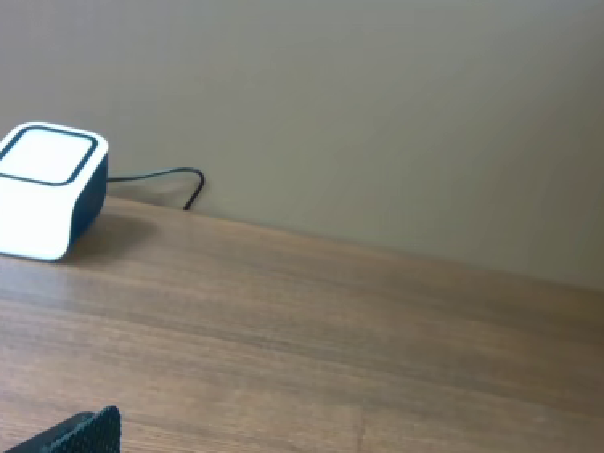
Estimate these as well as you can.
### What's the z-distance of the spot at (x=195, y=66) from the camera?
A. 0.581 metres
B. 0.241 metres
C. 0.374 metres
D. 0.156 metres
A

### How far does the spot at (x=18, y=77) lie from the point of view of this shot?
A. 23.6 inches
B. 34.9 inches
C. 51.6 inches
A

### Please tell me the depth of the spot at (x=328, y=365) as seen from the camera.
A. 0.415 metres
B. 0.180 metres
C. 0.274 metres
A

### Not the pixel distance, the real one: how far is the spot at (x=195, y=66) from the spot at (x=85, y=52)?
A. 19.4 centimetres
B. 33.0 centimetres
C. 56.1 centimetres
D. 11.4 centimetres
D

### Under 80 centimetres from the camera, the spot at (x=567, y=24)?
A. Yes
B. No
A

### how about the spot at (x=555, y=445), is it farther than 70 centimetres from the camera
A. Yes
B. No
B

